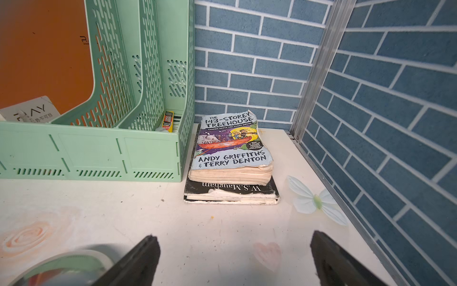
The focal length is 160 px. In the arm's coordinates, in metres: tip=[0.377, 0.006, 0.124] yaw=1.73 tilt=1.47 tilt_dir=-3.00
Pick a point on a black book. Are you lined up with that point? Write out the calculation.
Black book: at (200, 193)
Where the gripper would land, going straight down: below the picture
Offset right in the picture ≈ -0.036 m
Offset up in the picture ≈ 0.120 m
Picture right, in the arm's axes = (cos(yaw), sin(yaw)) = (cos(1.73), sin(1.73)) = (-0.159, 0.987)
Picture up, in the arm's axes = (-sin(yaw), cos(yaw)) = (-0.987, -0.159)
Move = offset right × picture right + offset up × picture up = -0.036 × (-0.159, 0.987) + 0.120 × (-0.987, -0.159) = (-0.113, -0.055) m
New position = tip + move = (0.377, 0.006) + (-0.113, -0.055) = (0.264, -0.049) m
Length of the move = √((-0.113)² + (-0.055)²) = 0.126 m
Lined up (within 0.02 m)? 0.126 ≥ 0.02, so no
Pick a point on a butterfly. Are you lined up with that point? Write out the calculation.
Butterfly: at (311, 203)
Where the gripper would land, going straight down: below the picture
Offset right in the picture ≈ 0.156 m
Offset up in the picture ≈ 0.140 m
Picture right, in the arm's axes = (cos(yaw), sin(yaw)) = (cos(1.73), sin(1.73)) = (-0.159, 0.987)
Picture up, in the arm's axes = (-sin(yaw), cos(yaw)) = (-0.987, -0.159)
Move = offset right × picture right + offset up × picture up = 0.156 × (-0.159, 0.987) + 0.140 × (-0.987, -0.159) = (-0.163, 0.132) m
New position = tip + move = (0.377, 0.006) + (-0.163, 0.132) = (0.214, 0.138) m
Length of the move = √((-0.163)² + 0.132²) = 0.210 m
Lined up (within 0.02 m)? 0.210 ≥ 0.02, so no
